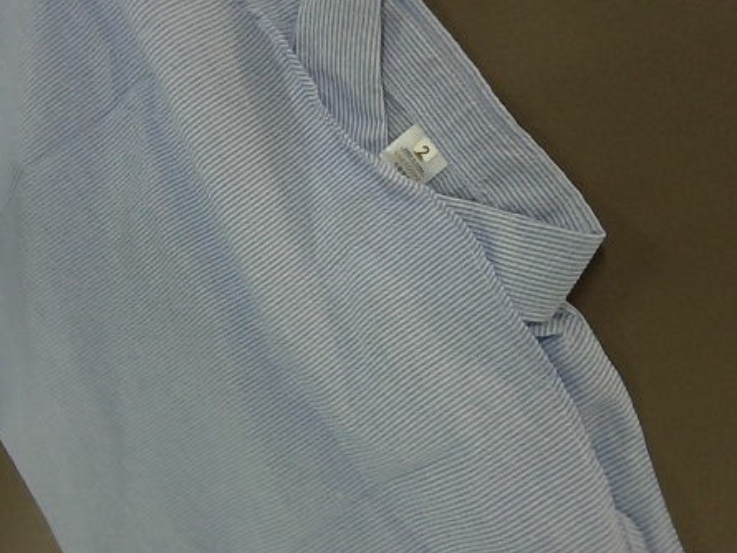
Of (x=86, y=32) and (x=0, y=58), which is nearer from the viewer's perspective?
(x=86, y=32)

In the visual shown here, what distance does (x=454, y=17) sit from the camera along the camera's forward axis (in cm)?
35.0

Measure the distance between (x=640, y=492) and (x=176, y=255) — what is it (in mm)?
243

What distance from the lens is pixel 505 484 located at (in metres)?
0.325

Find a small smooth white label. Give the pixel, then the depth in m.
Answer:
[419,156], 0.344 m

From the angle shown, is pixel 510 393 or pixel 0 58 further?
pixel 0 58

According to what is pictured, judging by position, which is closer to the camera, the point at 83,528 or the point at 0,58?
the point at 0,58

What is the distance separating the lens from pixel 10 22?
0.408m

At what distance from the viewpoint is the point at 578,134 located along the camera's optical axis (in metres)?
0.340

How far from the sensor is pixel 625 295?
0.345 metres

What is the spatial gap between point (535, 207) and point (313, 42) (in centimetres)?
12.6

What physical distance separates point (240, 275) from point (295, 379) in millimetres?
55

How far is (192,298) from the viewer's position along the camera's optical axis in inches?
15.12

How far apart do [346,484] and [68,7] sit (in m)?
0.279

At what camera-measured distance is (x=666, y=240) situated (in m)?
0.336

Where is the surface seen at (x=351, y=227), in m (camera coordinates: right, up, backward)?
(-0.007, 0.022, -0.342)

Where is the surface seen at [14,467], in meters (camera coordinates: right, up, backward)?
(-0.238, -0.129, -0.507)

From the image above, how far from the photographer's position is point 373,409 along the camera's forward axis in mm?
340
